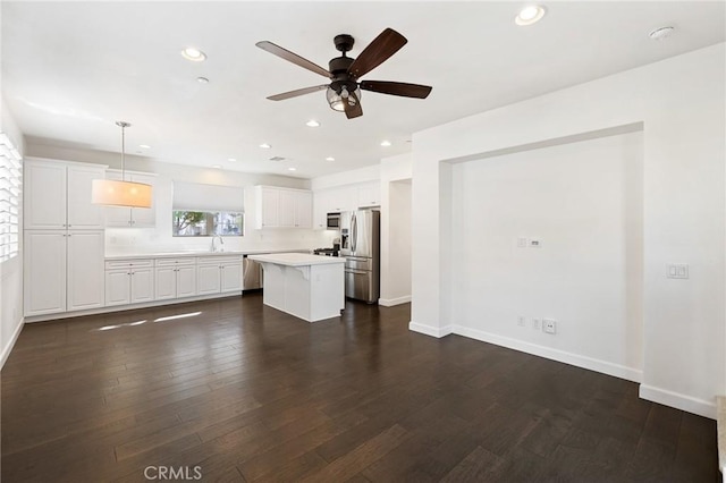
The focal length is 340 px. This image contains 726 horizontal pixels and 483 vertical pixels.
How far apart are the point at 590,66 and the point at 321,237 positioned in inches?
267

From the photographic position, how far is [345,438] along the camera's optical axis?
87.6 inches

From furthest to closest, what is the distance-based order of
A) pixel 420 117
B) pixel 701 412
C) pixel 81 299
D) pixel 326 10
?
1. pixel 81 299
2. pixel 420 117
3. pixel 701 412
4. pixel 326 10

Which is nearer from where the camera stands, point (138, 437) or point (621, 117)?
point (138, 437)

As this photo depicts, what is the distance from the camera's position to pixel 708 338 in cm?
249

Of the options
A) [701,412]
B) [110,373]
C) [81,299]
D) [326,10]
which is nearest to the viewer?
[326,10]

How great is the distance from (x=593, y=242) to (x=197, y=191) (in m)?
6.80

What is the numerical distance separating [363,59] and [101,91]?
9.13 feet

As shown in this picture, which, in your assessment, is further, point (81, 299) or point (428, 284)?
point (81, 299)

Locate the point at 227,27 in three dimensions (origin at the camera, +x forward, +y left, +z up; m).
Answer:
(2.21, 0.89, 1.41)

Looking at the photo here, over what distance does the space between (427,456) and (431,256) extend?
2576 mm

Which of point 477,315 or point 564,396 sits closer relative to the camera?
point 564,396

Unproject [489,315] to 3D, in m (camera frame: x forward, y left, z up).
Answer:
(4.11, -1.55, -0.91)

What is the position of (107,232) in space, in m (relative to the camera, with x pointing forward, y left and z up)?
(5.88, 4.48, 0.15)

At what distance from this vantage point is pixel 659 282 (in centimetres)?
267

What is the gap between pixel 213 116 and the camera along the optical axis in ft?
12.6

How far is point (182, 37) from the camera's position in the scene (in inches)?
91.0

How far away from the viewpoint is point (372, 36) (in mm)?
2297

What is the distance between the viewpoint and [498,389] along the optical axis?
291 centimetres

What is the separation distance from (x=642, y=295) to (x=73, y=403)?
4.82 meters

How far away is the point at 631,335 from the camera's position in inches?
121

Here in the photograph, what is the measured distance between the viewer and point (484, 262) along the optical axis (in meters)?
4.12

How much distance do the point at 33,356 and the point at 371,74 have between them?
4527mm
